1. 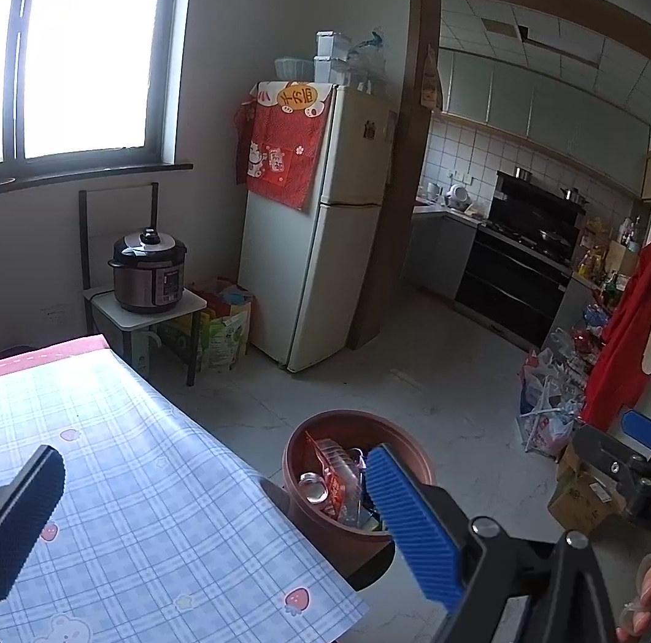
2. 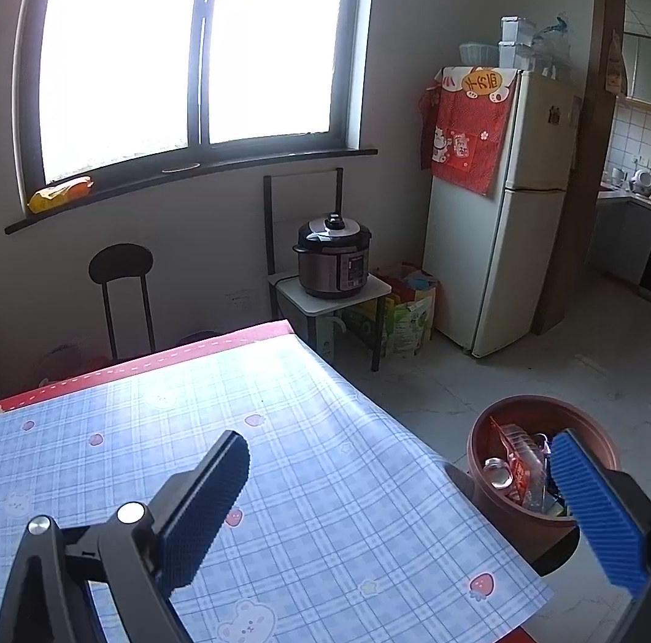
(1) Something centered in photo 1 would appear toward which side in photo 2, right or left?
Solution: right
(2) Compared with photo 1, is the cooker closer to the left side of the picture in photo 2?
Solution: no
